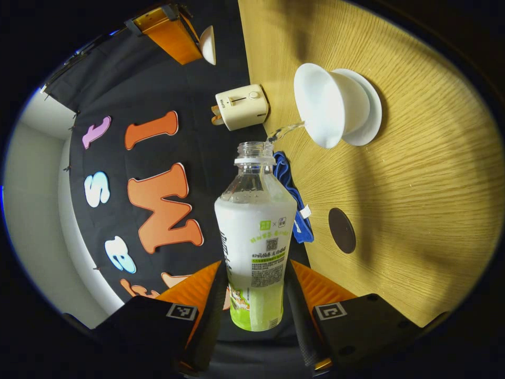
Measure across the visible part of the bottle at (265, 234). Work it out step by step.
Actual size ≈ 4.7 cm
Edges: (222, 241), (291, 230)
Apparent size = √((291 − 222)² + (241 − 230)²) = 70 px
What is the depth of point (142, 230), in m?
0.574
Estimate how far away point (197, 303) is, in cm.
7.7
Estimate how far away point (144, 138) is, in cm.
61.4
